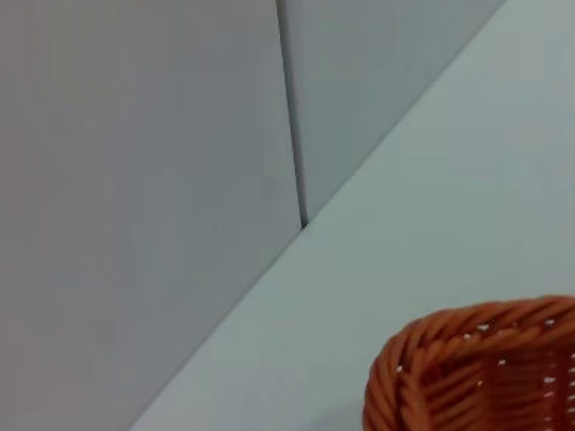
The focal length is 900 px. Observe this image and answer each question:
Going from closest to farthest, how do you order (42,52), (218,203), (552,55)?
(42,52)
(218,203)
(552,55)

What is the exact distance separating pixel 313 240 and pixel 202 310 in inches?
3.56

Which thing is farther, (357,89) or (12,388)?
(357,89)

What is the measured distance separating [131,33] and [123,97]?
24 mm

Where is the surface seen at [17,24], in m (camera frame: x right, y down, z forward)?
(-0.082, -0.058, 0.280)

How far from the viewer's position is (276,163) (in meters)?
0.447

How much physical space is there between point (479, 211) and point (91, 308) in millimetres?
244

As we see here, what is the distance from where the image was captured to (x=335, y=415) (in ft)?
1.409

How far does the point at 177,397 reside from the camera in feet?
1.455

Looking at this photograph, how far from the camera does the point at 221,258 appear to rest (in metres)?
0.439

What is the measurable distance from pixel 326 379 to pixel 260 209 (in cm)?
9.1

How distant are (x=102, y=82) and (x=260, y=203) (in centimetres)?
14.5

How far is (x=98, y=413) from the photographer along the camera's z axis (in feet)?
1.319

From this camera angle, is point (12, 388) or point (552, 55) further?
point (552, 55)

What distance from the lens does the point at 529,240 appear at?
0.496m

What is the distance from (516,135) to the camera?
0.555 m

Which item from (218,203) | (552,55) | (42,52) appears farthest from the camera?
(552,55)

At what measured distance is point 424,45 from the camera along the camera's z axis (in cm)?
54.9

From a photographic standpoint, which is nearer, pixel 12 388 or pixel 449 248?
pixel 12 388

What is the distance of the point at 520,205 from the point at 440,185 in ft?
0.155

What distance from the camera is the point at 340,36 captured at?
451 mm

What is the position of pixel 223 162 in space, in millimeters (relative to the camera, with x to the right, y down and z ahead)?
(-29, -24, 407)

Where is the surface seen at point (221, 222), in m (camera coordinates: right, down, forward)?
(-0.031, 0.004, 0.426)
